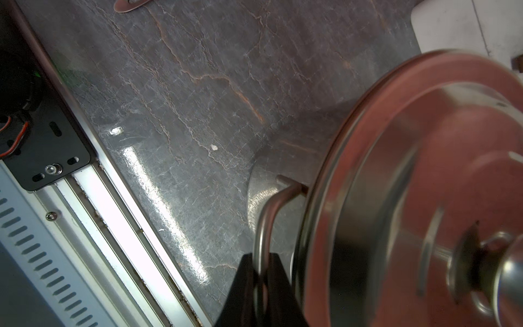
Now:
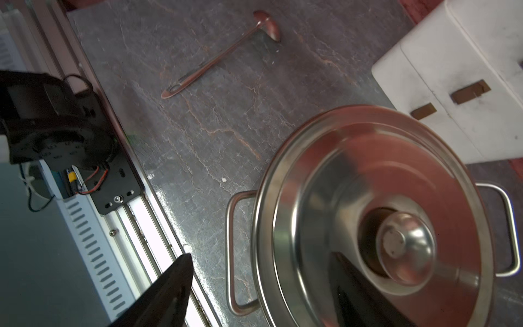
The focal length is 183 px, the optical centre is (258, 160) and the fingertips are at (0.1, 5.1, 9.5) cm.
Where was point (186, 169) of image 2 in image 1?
[160, 130]
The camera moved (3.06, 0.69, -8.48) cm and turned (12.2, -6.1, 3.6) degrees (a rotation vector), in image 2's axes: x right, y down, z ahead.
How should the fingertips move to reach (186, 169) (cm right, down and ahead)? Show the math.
Same point in image 1: (160, 130)
Lens distortion: small
Corrected for the turn = (160, 130) rotated by (-12.2, 6.1, -3.6) degrees = (184, 175)
Disparity in y = 175 − 169 = 6 px, too small to triangulate
Depth ≈ 33.0 cm
Right of the camera = (x − centre x) × depth ÷ focal length = (186 − 258) × 33.0 ÷ 183 = -13.0 cm
Down from the camera = (y − centre y) × depth ÷ focal length = (169 − 160) × 33.0 ÷ 183 = 1.6 cm
Offset = (right, down, depth) − fingertips = (-13.0, 1.6, 33.0) − (0.1, 5.1, 9.5) = (-13.1, -3.5, 23.5) cm
If I closed now, would that point be between the fingertips? no
